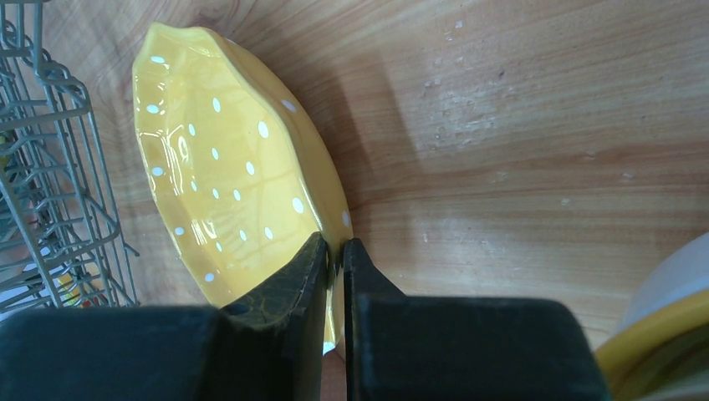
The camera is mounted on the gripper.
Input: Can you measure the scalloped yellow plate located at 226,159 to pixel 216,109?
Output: From the scalloped yellow plate located at 226,159 to pixel 216,109 it is 1.1 inches.
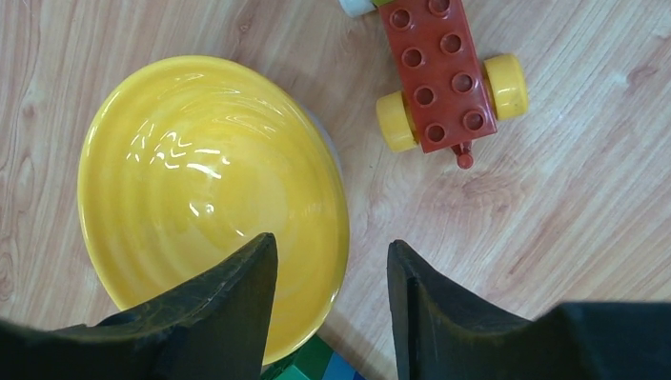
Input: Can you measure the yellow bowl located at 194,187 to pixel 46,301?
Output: From the yellow bowl located at 194,187 to pixel 46,301 it is 8.1 inches.
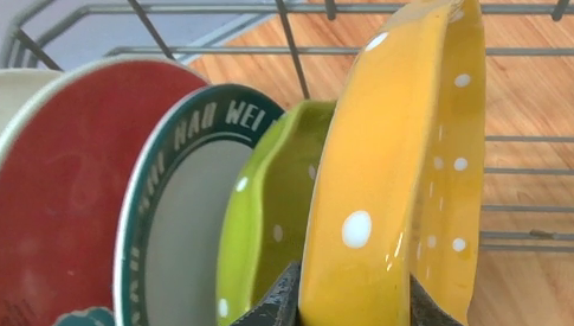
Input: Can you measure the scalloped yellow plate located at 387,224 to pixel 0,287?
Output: From the scalloped yellow plate located at 387,224 to pixel 0,287 it is 5.9 inches.
